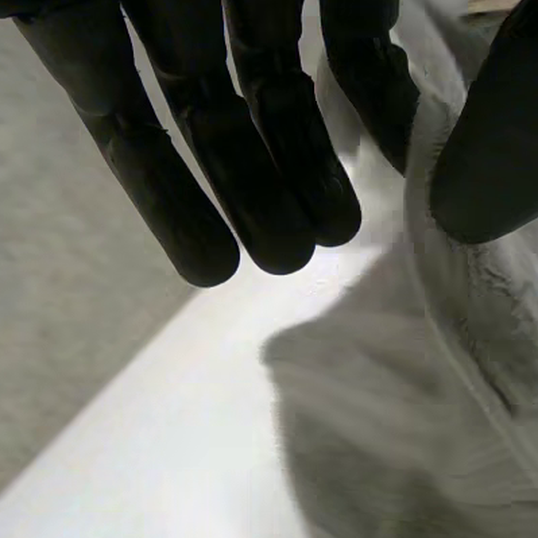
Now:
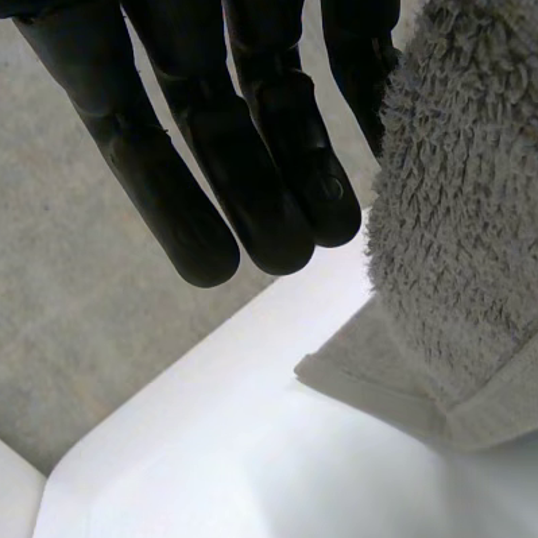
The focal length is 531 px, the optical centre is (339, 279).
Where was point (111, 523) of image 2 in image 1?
out of view
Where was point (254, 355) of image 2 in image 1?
[72, 483]
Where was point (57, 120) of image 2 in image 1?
out of view
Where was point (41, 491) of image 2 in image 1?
out of view
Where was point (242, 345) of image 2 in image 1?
[62, 474]
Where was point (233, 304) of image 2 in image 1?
[55, 427]
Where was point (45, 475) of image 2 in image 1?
out of view
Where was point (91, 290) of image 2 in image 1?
out of view
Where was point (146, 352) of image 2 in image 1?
out of view
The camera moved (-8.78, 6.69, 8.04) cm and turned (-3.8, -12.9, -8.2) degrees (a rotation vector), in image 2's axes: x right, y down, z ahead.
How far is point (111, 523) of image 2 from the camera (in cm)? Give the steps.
Match in image 1: out of view, so can't triangulate
Depth by eye ≈ 43.4 cm
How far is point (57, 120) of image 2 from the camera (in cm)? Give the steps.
Match in image 1: out of view, so can't triangulate
Depth by eye ≈ 53.7 cm
